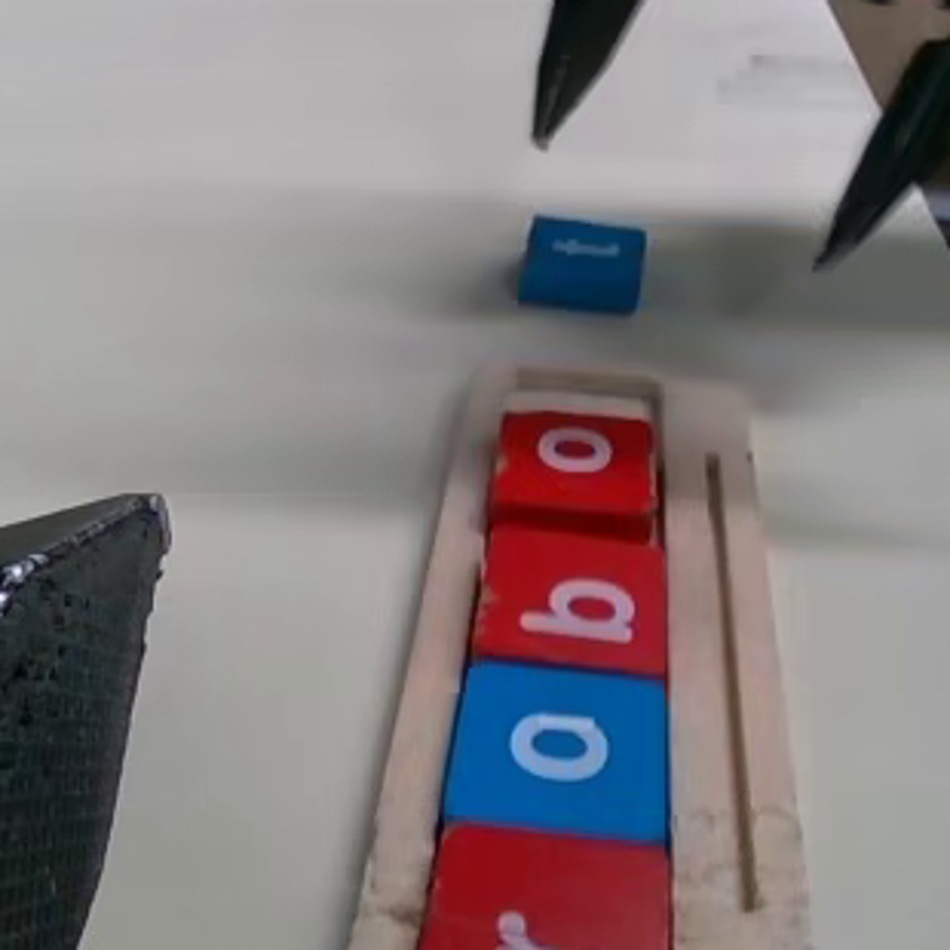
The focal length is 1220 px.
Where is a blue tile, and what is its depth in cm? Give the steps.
Pixel: (562, 752)
Edges: (453, 739), (667, 763)
Size in pixels = sqrt((667 - 453)^2 + (763 - 739)^2) = 215 px
Physical size: about 3.1 cm
Depth = focal length * physical size / size in pixels = 1220 * 3.1 / 215 = 17.6 cm
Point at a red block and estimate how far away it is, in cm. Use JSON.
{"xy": [547, 930], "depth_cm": 15.3}
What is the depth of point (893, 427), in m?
0.270
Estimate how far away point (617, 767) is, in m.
0.175
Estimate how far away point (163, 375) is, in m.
0.271
